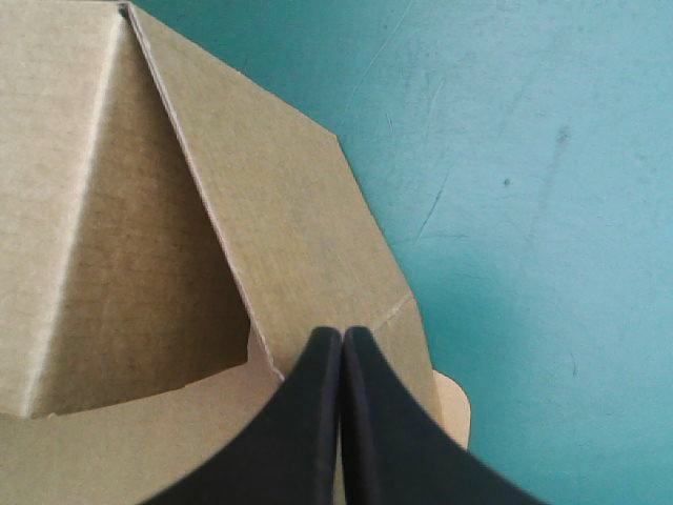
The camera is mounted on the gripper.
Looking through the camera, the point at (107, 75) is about 5.0 in away.
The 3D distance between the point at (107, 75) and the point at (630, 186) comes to 10.0 in.
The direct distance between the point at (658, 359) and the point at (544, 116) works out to 5.4 in.
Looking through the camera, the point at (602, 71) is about 10.9 in away.
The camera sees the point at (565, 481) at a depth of 10.6 in.
